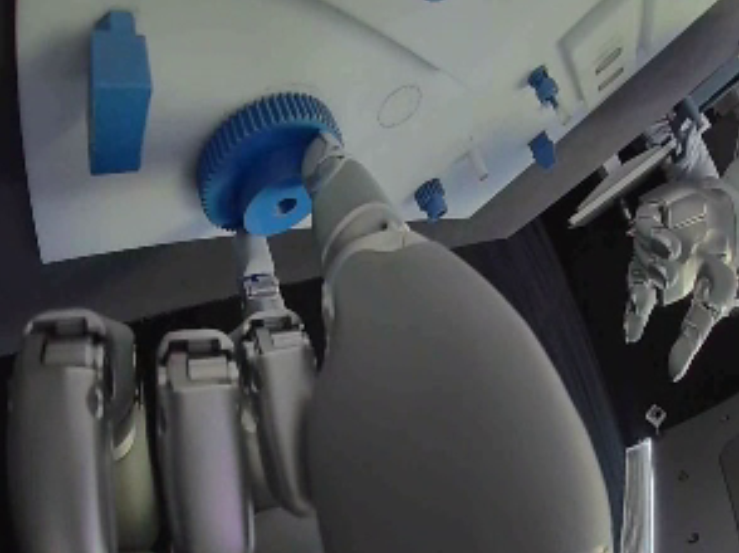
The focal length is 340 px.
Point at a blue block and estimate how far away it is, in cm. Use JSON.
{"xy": [119, 89], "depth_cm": 5.5}
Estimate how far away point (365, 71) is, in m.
0.121
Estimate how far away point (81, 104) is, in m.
0.073
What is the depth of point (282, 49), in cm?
9.6
